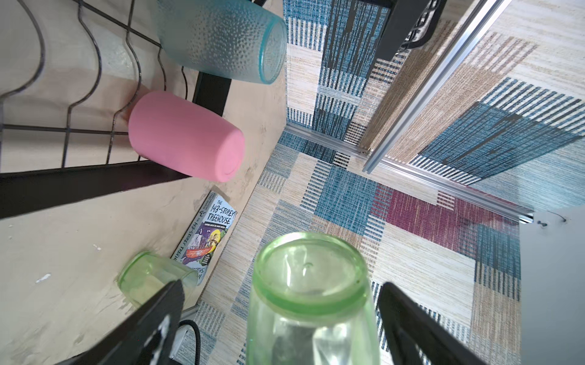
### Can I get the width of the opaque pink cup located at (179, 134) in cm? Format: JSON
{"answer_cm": 6.9}

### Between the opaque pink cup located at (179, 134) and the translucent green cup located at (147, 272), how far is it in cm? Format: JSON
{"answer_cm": 22.3}

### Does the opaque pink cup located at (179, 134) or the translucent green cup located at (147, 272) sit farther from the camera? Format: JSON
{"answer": "translucent green cup"}

